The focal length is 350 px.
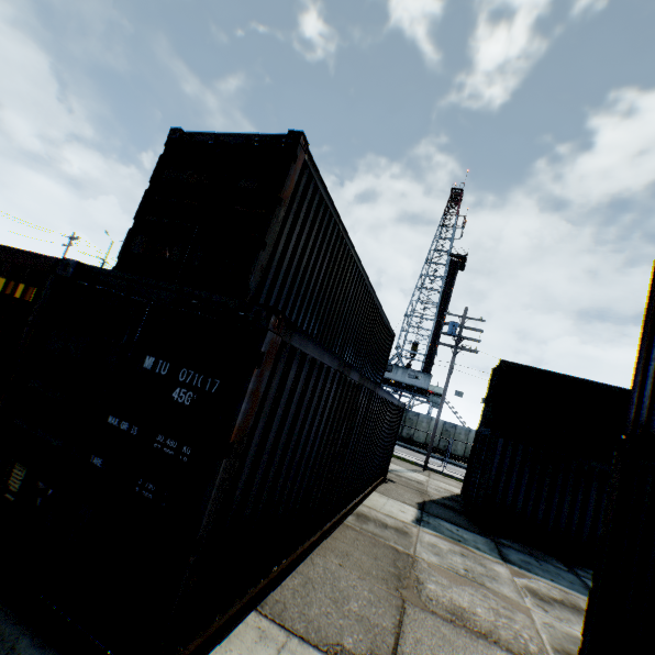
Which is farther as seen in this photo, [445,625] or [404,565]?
[404,565]

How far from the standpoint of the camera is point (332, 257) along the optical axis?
7498mm

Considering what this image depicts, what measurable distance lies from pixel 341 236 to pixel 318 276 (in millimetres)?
1258

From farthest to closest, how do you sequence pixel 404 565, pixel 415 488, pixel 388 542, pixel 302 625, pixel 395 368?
pixel 395 368
pixel 415 488
pixel 388 542
pixel 404 565
pixel 302 625

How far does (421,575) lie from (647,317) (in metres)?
5.51

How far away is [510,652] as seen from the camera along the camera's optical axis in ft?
15.1

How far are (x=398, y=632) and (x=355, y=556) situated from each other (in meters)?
1.77

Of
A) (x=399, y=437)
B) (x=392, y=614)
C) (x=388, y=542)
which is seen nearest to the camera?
(x=392, y=614)

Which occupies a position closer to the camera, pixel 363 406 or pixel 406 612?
pixel 406 612

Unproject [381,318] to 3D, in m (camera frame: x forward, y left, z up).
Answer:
(13.29, -2.02, 0.35)

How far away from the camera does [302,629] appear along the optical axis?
147 inches

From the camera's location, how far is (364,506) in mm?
9113

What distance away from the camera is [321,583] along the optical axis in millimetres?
4766

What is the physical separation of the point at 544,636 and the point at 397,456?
1687 centimetres

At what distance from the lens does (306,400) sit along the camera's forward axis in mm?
3961

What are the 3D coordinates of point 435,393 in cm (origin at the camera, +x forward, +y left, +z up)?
(4093, -1247, -770)

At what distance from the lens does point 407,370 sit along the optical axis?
41265mm

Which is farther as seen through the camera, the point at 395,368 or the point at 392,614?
the point at 395,368

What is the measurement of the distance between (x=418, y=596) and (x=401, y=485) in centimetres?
862

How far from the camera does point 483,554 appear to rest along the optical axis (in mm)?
8307

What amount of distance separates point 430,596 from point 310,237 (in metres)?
6.17

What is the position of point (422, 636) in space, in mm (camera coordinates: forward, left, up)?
(4299, -1174, -3843)

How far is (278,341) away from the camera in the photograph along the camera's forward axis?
2921 millimetres
